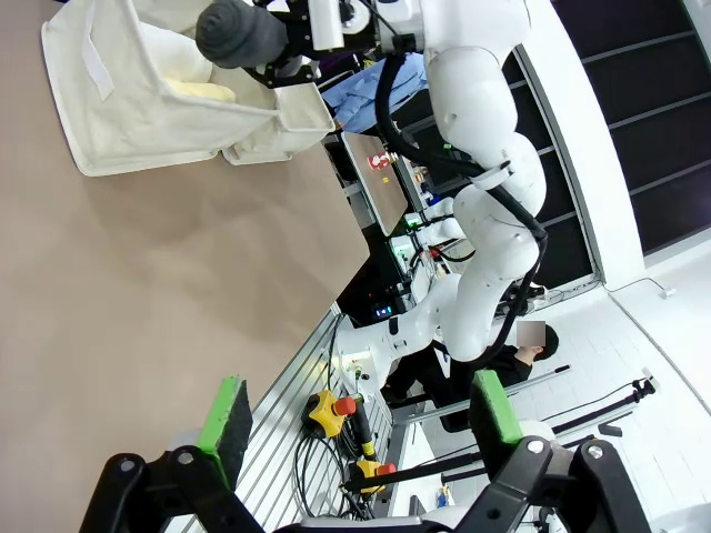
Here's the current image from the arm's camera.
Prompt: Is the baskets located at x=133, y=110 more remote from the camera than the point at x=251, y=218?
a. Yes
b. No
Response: b

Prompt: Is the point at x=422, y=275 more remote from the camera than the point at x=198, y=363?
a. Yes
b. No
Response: a

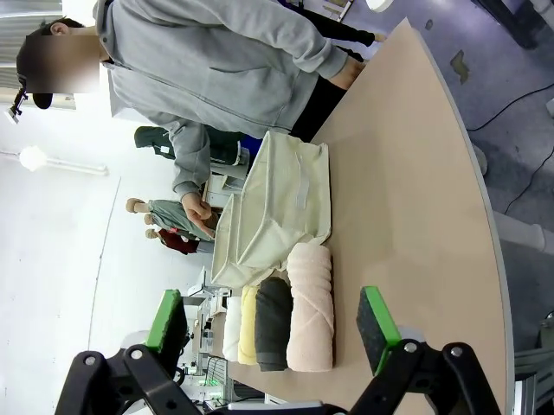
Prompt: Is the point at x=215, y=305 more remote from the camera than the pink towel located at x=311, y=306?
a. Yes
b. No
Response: a

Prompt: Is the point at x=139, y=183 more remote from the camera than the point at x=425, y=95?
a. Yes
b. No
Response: a

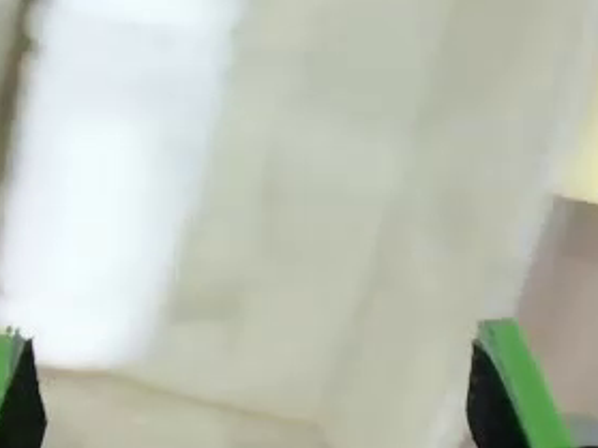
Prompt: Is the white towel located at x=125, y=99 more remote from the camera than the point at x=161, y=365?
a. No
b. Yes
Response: a

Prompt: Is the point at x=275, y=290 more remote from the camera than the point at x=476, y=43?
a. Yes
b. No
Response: a

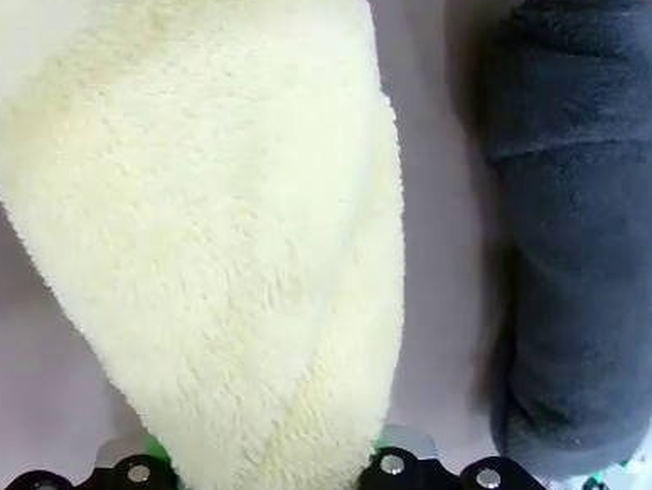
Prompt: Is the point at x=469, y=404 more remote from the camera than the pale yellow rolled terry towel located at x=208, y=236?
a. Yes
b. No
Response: a

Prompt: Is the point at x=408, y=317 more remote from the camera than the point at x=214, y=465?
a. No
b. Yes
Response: b

